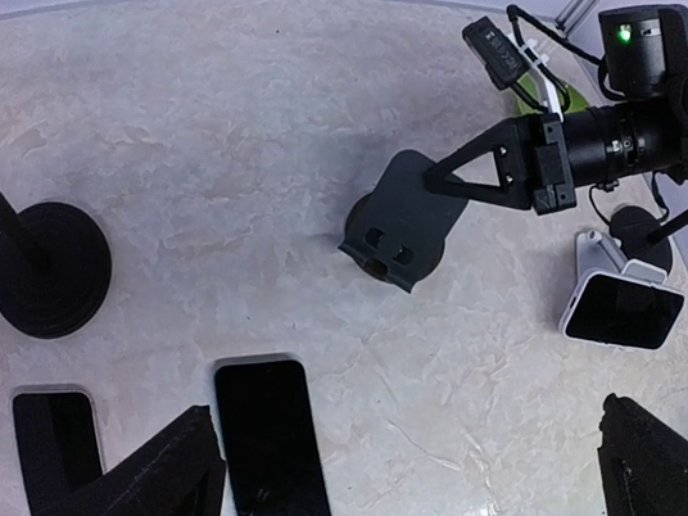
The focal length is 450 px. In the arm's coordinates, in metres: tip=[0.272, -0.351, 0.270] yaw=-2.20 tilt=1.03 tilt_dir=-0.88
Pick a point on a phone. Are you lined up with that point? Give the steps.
Phone: at (267, 429)
Going straight down, the gripper lands at: (279, 439)
Offset right in the picture ≈ -0.009 m
Offset up in the picture ≈ 0.007 m
Picture right, in the arm's axes = (cos(yaw), sin(yaw)) = (cos(-2.20), sin(-2.20)) = (-0.589, -0.808)
Picture up, in the arm's axes = (-sin(yaw), cos(yaw)) = (0.808, -0.589)
Move = offset right × picture right + offset up × picture up = -0.009 × (-0.589, -0.808) + 0.007 × (0.808, -0.589) = (0.011, 0.003) m
Goal = tip + move = (0.272, -0.351) + (0.011, 0.003) = (0.283, -0.348) m
Distance to move = √(0.011² + 0.003²) = 0.011 m
Lined up (within 0.02 m)? 0.011 < 0.02, so yes
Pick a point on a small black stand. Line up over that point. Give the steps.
Small black stand: at (50, 249)
Going straight down, the gripper lands at: (279, 439)
Offset right in the picture ≈ -0.200 m
Offset up in the picture ≈ 0.114 m
Picture right, in the arm's axes = (cos(yaw), sin(yaw)) = (cos(-2.20), sin(-2.20)) = (-0.589, -0.808)
Picture up, in the arm's axes = (-sin(yaw), cos(yaw)) = (0.808, -0.589)
Move = offset right × picture right + offset up × picture up = -0.200 × (-0.589, -0.808) + 0.114 × (0.808, -0.589) = (0.210, 0.094) m
Goal = tip + move = (0.272, -0.351) + (0.210, 0.094) = (0.482, -0.257) m
Distance to move = √(0.210² + 0.094²) = 0.230 m
Lined up to begin with (within 0.02 m)? 0.230 ≥ 0.02, so no
